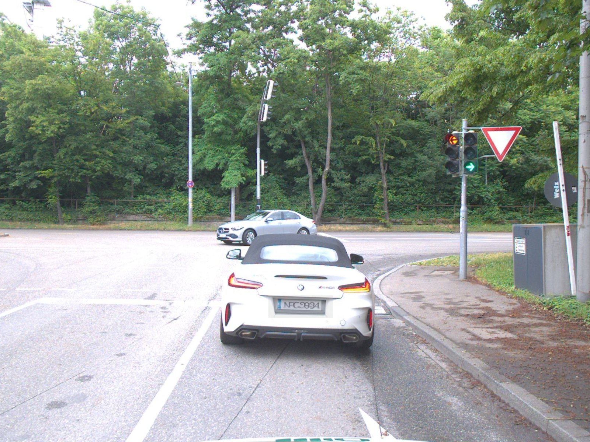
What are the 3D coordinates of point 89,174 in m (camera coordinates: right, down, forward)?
(-12.59, -2.74, 36.36)

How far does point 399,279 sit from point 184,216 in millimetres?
26567

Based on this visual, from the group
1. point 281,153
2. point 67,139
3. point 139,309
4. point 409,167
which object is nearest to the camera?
point 139,309

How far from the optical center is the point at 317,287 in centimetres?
643

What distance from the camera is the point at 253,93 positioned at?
145 feet

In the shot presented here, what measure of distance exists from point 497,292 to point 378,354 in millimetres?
5396

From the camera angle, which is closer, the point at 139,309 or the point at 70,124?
the point at 139,309

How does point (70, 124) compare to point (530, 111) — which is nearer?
point (70, 124)

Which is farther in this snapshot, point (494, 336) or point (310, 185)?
point (310, 185)

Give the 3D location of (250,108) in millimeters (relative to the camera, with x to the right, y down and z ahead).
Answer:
(-2806, -6813, 37708)

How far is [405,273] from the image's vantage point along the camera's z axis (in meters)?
15.1

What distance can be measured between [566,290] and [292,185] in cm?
3353

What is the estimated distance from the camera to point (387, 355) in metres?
6.94

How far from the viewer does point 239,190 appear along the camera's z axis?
4022cm

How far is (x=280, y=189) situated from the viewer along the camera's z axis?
4072 cm

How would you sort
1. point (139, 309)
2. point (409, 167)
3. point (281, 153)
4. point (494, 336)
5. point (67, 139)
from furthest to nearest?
1. point (281, 153)
2. point (409, 167)
3. point (67, 139)
4. point (139, 309)
5. point (494, 336)

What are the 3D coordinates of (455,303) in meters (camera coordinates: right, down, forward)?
(2.77, 1.36, 10.31)

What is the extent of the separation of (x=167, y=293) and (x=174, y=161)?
3040 cm

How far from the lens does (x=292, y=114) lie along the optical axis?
123 ft

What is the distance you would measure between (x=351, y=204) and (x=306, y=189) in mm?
3460

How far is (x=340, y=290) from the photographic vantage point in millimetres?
6463

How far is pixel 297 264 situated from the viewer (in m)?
6.92

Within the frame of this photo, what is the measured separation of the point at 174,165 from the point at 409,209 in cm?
1630
